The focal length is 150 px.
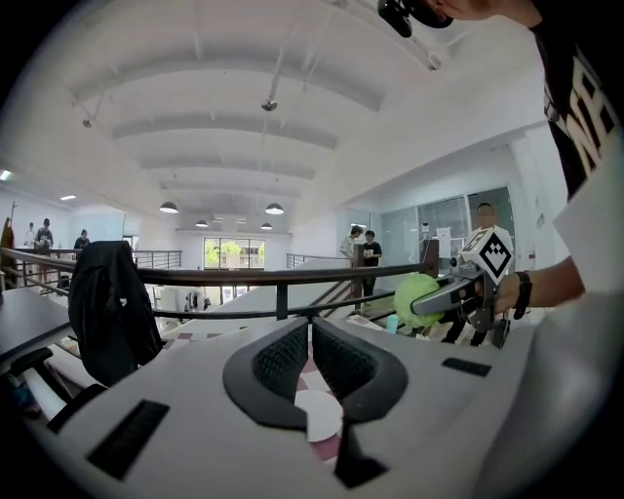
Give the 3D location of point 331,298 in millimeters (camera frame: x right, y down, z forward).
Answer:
(346, 903, 2494)

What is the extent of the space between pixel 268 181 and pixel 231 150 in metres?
1.798

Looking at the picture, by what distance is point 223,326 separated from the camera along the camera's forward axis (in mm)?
1734

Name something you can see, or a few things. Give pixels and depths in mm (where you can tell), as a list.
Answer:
- vegetable [414, 297]: 203 mm
- dish [321, 414]

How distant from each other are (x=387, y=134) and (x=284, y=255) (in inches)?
235.85

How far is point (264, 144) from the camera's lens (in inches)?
125.37

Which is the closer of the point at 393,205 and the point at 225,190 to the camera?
the point at 393,205

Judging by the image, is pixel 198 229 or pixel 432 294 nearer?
pixel 432 294

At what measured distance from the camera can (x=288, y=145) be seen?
3285mm

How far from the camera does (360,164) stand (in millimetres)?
2526

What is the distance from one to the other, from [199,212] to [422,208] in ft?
28.134

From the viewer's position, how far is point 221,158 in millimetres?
3555

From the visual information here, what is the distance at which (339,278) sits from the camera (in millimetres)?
901

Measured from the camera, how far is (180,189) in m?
4.159

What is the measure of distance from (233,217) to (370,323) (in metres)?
6.796

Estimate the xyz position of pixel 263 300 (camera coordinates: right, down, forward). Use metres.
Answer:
(-0.715, 0.802, 2.086)

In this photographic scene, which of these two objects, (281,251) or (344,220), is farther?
(281,251)

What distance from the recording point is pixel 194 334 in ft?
1.674
